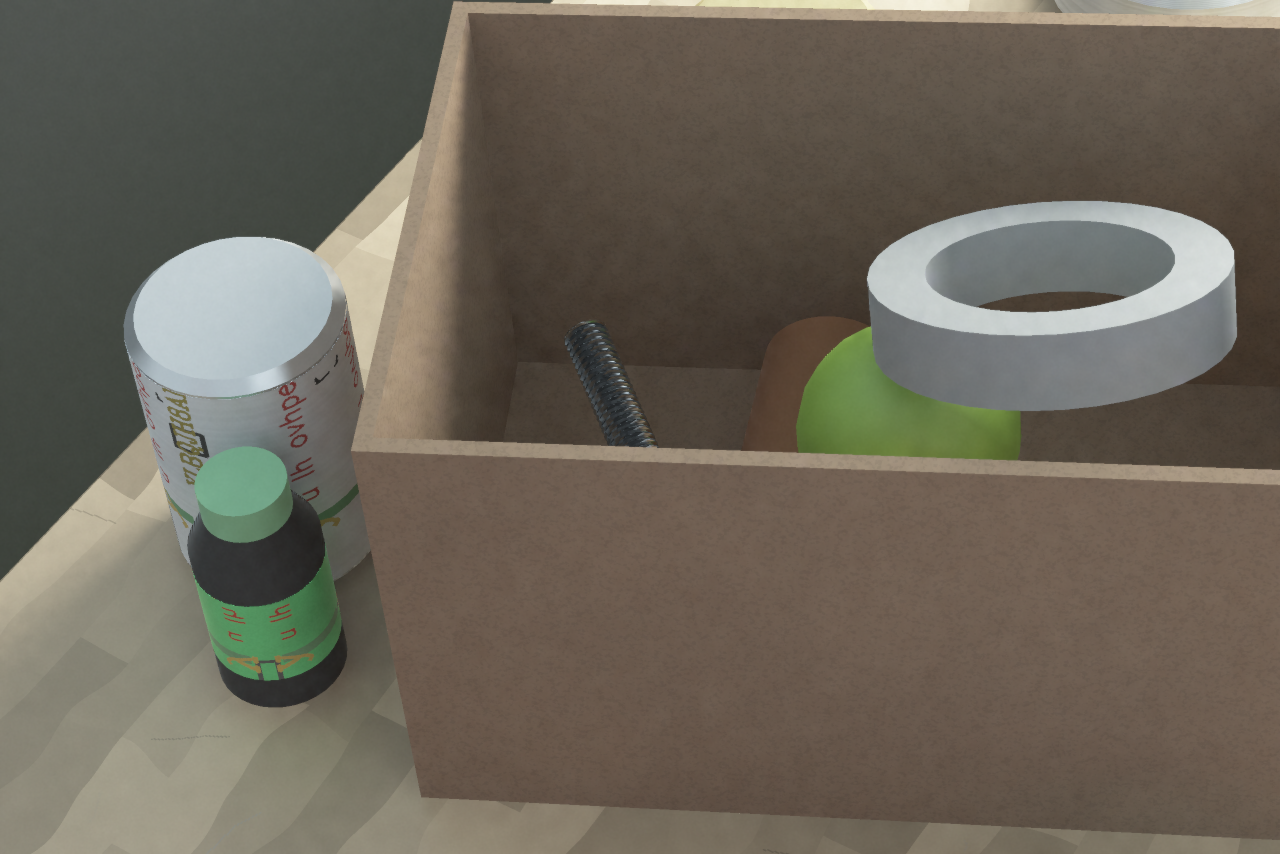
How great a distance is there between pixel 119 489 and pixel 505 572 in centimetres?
24.4

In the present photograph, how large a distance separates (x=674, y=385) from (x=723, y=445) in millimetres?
35

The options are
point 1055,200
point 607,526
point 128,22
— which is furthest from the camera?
point 128,22

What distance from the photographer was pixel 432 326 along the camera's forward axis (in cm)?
106.1

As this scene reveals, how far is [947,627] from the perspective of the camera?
39.47 inches

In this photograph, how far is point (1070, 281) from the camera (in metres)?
1.06

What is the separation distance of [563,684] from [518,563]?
0.193ft

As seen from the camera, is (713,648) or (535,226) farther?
(535,226)

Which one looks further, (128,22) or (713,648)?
(128,22)

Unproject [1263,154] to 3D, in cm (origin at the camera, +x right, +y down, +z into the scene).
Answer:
(20.7, -9.0, 110.9)

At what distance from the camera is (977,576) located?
0.98 meters

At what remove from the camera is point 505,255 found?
1184 mm

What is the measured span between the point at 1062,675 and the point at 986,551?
61 mm

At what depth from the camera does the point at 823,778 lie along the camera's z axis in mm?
1066

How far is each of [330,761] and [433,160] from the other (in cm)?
20.6

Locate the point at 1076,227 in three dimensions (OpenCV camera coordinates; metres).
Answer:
(0.137, -0.063, 1.053)

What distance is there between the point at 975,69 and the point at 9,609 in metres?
0.38

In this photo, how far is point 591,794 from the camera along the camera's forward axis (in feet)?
3.56

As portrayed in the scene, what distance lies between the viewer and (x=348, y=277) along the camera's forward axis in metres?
1.26

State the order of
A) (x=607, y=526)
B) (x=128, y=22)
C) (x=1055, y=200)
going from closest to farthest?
1. (x=607, y=526)
2. (x=1055, y=200)
3. (x=128, y=22)

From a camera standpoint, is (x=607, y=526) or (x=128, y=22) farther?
(x=128, y=22)

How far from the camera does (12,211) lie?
5.350ft

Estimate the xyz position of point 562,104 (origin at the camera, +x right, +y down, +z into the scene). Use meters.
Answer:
(-0.026, -0.109, 1.128)
